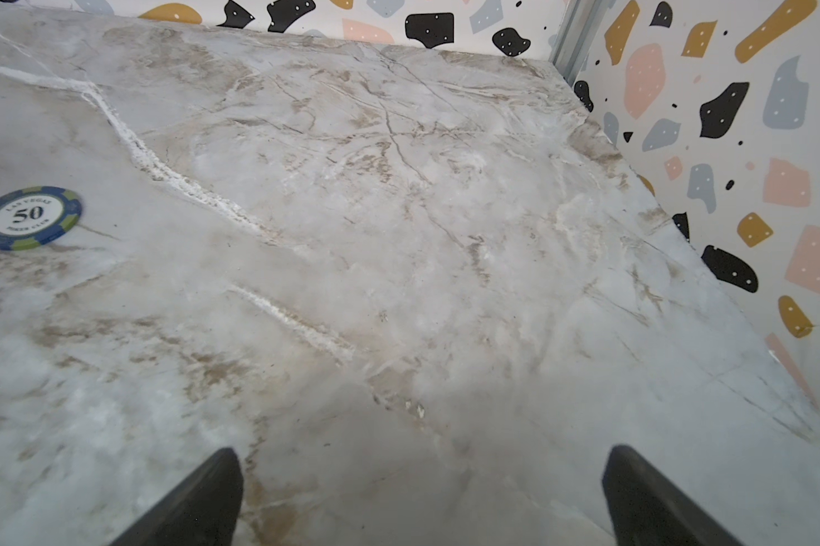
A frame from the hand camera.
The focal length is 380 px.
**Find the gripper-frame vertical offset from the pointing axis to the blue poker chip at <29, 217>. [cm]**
2.1 cm up.

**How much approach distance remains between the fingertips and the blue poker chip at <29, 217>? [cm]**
10.6 cm.

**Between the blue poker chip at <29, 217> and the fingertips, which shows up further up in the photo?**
The blue poker chip at <29, 217>.

